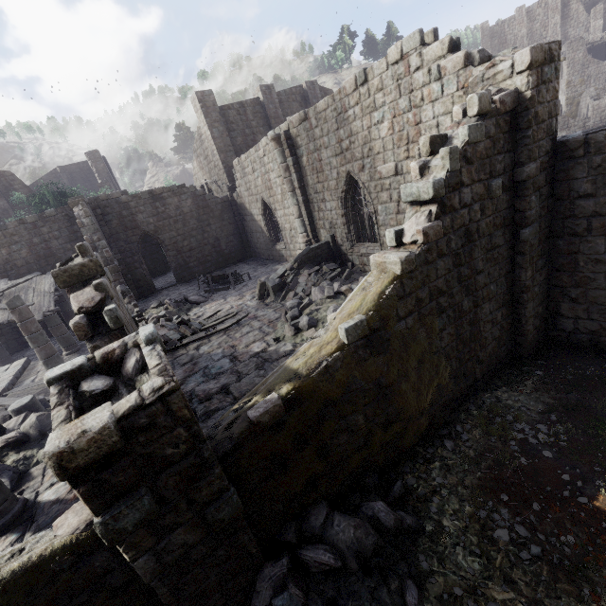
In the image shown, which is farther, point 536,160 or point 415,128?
point 415,128

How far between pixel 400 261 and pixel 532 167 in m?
4.22

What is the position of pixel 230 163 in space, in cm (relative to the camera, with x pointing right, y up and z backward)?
(-538, 1036, -2248)

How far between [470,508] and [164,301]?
50.7 feet

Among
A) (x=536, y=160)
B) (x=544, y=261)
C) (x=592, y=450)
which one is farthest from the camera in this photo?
(x=544, y=261)

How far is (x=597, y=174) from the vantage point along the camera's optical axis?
6980 millimetres

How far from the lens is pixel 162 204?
2088 cm

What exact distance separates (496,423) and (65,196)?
36617 mm

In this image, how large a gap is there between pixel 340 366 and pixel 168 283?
21.9 meters

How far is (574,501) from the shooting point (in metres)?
5.30

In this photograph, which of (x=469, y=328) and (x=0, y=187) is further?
(x=0, y=187)

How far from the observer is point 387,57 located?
870 centimetres

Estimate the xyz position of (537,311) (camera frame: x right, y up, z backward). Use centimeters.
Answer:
(657, -23, -850)

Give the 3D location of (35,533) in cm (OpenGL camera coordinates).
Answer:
(-461, -398, -523)

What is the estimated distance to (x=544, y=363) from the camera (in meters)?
8.48

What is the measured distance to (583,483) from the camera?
5.52 m

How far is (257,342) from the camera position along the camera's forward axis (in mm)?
9789

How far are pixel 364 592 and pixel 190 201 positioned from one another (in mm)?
22611

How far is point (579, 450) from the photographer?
6.09m

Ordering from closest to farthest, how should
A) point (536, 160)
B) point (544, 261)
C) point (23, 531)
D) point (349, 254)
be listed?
point (23, 531)
point (536, 160)
point (544, 261)
point (349, 254)

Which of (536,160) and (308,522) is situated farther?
(536,160)

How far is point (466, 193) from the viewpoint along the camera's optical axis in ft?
21.0

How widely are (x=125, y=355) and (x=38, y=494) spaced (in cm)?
470
